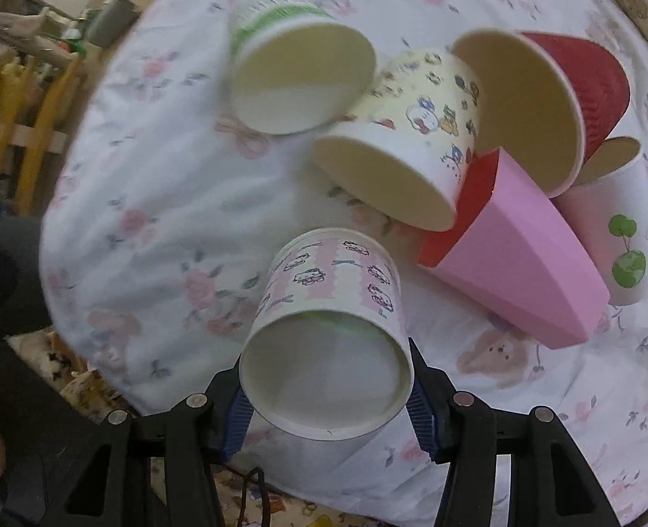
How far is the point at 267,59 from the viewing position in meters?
0.095

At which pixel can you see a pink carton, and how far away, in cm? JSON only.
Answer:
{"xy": [518, 260], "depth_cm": 8.7}

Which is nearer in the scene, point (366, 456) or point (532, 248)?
point (532, 248)

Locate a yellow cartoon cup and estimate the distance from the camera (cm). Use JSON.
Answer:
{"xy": [411, 148], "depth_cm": 8.7}

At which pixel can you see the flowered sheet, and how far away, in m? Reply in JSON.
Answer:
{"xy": [164, 194], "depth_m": 0.160}

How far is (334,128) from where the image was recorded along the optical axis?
10.0cm

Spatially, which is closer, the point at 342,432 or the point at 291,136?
the point at 342,432

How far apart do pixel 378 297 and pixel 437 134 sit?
0.202ft

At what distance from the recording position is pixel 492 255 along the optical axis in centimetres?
9.0

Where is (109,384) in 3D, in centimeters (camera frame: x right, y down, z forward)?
(-18.2, 10.0, 17.5)

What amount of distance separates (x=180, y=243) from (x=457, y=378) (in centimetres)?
18.0

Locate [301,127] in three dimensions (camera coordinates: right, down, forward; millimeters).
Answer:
(-13, -75, 146)

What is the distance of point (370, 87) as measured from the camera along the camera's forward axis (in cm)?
10.6

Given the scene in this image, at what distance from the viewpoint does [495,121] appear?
0.099m

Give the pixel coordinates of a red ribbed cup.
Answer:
[574, 92]

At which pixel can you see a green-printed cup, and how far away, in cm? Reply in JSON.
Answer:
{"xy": [294, 59], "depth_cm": 10.0}

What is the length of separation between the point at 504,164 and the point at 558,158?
0.092 ft

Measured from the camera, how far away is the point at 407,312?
148mm

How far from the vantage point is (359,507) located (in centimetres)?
15.5

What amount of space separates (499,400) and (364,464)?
9.0 cm

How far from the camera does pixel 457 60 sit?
9.3 centimetres

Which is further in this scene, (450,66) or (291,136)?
(291,136)
